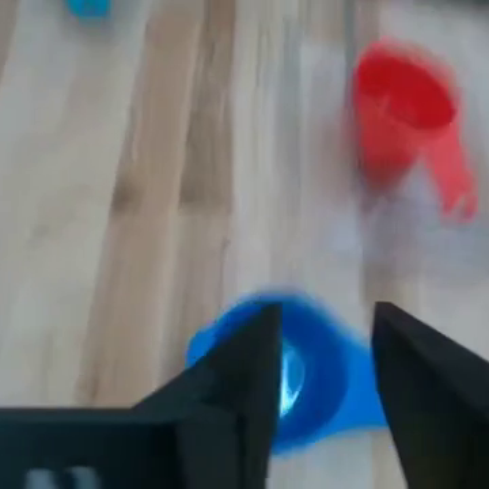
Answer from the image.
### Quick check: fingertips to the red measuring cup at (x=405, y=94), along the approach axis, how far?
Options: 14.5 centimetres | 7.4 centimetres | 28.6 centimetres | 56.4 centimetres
28.6 centimetres

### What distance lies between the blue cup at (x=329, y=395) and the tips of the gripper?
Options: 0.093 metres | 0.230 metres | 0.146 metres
0.146 metres

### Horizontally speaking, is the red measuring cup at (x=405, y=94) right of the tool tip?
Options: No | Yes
Yes

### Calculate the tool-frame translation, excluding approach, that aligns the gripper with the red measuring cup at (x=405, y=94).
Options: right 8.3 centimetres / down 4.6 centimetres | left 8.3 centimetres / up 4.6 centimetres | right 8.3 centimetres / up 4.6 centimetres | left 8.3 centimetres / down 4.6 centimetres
right 8.3 centimetres / up 4.6 centimetres

